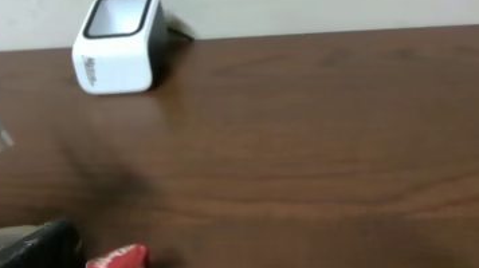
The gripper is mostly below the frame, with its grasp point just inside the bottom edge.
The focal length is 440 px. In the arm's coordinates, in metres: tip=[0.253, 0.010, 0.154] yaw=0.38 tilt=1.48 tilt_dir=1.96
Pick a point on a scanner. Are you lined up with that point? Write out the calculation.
Scanner: at (117, 39)
Spot straight below the gripper: below the picture
Error right in the picture ≈ -0.202 m
Error up in the picture ≈ 0.369 m
Picture right, in the arm's axes = (cos(yaw), sin(yaw)) = (cos(0.38), sin(0.38)) = (0.929, 0.371)
Picture up, in the arm's axes = (-sin(yaw), cos(yaw)) = (-0.371, 0.929)
Move = error right · picture right + error up · picture up = -0.202 · (0.929, 0.371) + 0.369 · (-0.371, 0.929) = (-0.325, 0.268) m
Target = tip + move = (0.253, 0.010) + (-0.325, 0.268) = (-0.072, 0.278) m
Length of the move = √((-0.325)² + 0.268²) = 0.421 m
Lined up (within 0.02 m)? 0.421 ≥ 0.02, so no
